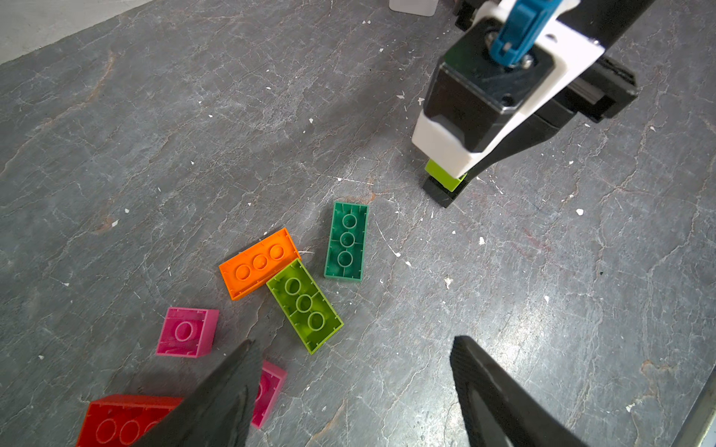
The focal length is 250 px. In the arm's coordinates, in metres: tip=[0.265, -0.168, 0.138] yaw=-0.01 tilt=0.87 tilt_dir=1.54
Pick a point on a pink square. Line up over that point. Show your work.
Pink square: at (190, 325)
Going straight down, the gripper lands at: (354, 339)
Error right in the picture ≈ -0.127 m
Error up in the picture ≈ 0.012 m
Picture right, in the arm's axes = (cos(yaw), sin(yaw)) = (cos(-0.01), sin(-0.01)) = (1.000, -0.010)
Picture up, in the arm's axes = (-sin(yaw), cos(yaw)) = (0.010, 1.000)
Move = error right * picture right + error up * picture up = -0.127 * (1.000, -0.010) + 0.012 * (0.010, 1.000) = (-0.127, 0.013) m
Goal = tip + move = (0.265, -0.168) + (-0.127, 0.013) = (0.138, -0.155) m
Distance to move = sqrt((-0.127)^2 + 0.013^2) = 0.128 m
Lined up already (within 0.02 m)? 0.128 >= 0.02, so no
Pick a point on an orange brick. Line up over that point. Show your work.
Orange brick: at (254, 266)
Going straight down, the gripper lands at: (354, 339)
Error right in the picture ≈ -0.087 m
Error up in the picture ≈ 0.056 m
Picture right, in the arm's axes = (cos(yaw), sin(yaw)) = (cos(-0.01), sin(-0.01)) = (1.000, -0.010)
Picture up, in the arm's axes = (-sin(yaw), cos(yaw)) = (0.010, 1.000)
Move = error right * picture right + error up * picture up = -0.087 * (1.000, -0.010) + 0.056 * (0.010, 1.000) = (-0.086, 0.057) m
Goal = tip + move = (0.265, -0.168) + (-0.086, 0.057) = (0.179, -0.111) m
Distance to move = sqrt((-0.086)^2 + 0.057^2) = 0.103 m
Lined up already (within 0.02 m)? 0.103 >= 0.02, so no
